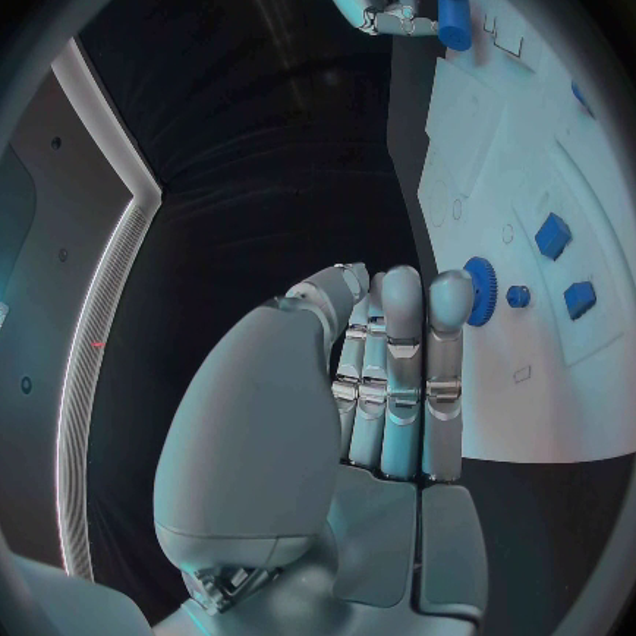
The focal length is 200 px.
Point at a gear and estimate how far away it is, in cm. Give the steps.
Position in the image: (479, 277)
Edge pixels: (480, 256), (483, 324)
Apparent size = sqrt((483 - 480)^2 + (324 - 256)^2) = 68 px
Physical size ≈ 5.5 cm
Distance = focal length * physical size / apparent size = 200 * 5.5 / 68 = 16.2 cm
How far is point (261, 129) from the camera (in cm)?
88.6
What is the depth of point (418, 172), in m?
0.282
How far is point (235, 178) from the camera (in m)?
0.933
